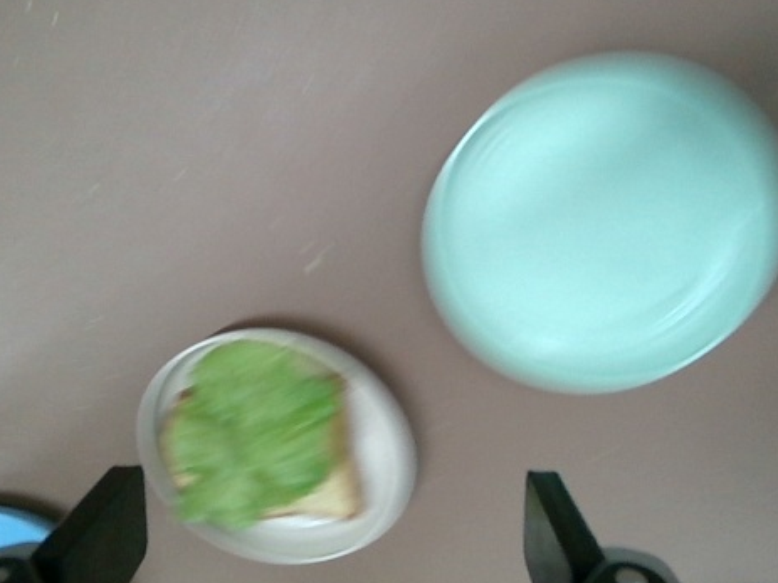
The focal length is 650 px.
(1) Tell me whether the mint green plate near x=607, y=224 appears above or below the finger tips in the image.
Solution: Above
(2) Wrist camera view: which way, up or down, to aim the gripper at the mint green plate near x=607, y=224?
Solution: Up
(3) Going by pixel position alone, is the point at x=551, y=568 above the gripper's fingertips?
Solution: No
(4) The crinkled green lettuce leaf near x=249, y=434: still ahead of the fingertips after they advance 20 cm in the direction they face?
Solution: Yes
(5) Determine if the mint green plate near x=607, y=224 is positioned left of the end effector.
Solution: No
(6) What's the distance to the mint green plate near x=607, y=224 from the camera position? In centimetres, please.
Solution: 39.9 cm
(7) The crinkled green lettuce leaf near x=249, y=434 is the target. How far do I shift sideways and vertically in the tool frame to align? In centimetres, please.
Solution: Left by 8.6 cm / down by 11.2 cm
